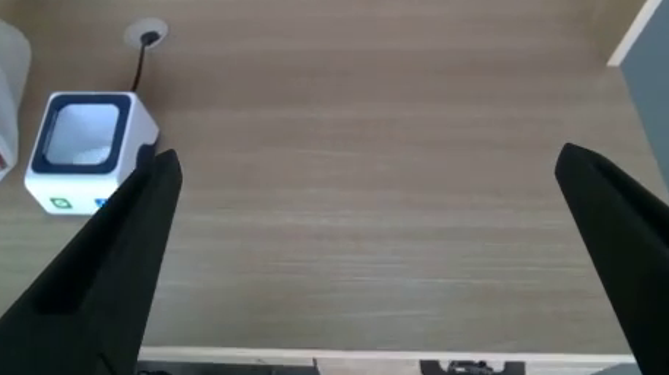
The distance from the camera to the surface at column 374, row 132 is 20.1 in.
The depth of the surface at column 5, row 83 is 20.0 in.
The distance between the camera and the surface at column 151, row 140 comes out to 19.5 in.
